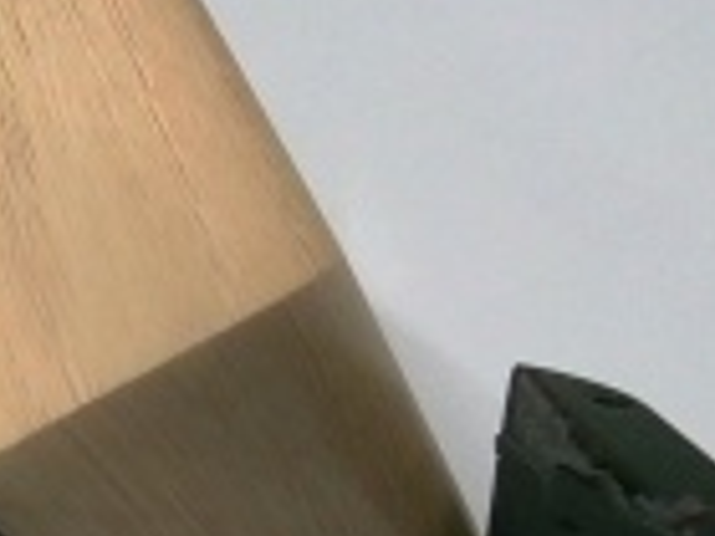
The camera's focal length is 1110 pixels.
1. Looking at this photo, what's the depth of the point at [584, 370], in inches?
About 9 inches.
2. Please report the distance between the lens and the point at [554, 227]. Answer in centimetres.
It's roughly 26 centimetres from the lens.
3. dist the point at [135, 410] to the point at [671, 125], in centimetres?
Somewhere around 24 centimetres.
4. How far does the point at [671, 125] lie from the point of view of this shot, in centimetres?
It's about 29 centimetres away.
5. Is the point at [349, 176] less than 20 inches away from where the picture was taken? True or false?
True
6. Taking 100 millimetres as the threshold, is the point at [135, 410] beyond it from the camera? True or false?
False
